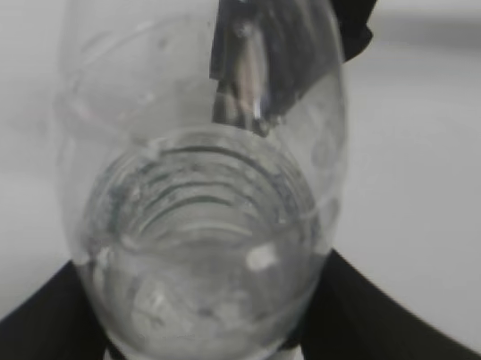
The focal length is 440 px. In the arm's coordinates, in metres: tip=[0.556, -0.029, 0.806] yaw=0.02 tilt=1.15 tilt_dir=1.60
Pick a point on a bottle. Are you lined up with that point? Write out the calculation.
Bottle: pixel (199, 104)
Going straight down, the gripper lands at: (206, 343)
Error right in the image: about -0.002 m
Error up in the image: about 0.145 m
Image right, in the arm's axes = (cos(yaw), sin(yaw)) = (cos(0.02), sin(0.02)) = (1.000, 0.020)
Image up, in the arm's axes = (-sin(yaw), cos(yaw)) = (-0.020, 1.000)
Move = error right * image right + error up * image up = -0.002 * (1.000, 0.020) + 0.145 * (-0.020, 1.000) = (-0.005, 0.145) m
Target = tip + move = (0.556, -0.029) + (-0.005, 0.145) = (0.551, 0.116) m
Distance to move = sqrt((-0.005)^2 + 0.145^2) = 0.145 m
Lined up (within 0.02 m)? 0.145 >= 0.02, so no
